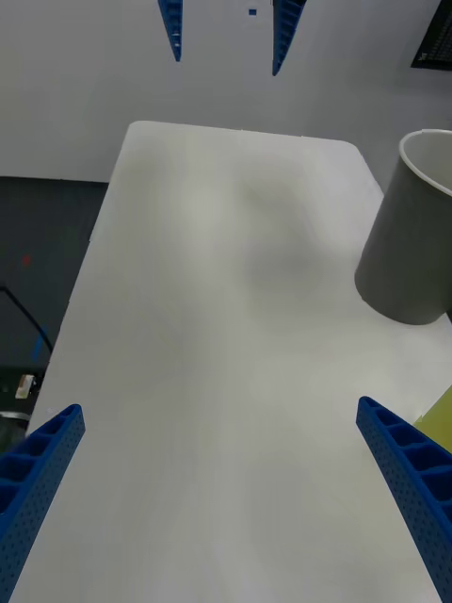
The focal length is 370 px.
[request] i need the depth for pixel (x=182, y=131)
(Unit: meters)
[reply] 0.935 m
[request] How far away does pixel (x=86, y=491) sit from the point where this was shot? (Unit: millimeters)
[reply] 375 mm
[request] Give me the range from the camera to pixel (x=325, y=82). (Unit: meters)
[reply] 1.677 m
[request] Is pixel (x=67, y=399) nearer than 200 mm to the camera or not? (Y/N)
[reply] N
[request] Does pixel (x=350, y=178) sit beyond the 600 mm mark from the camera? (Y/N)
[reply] Y
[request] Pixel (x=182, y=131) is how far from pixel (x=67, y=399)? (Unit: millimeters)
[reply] 748 mm
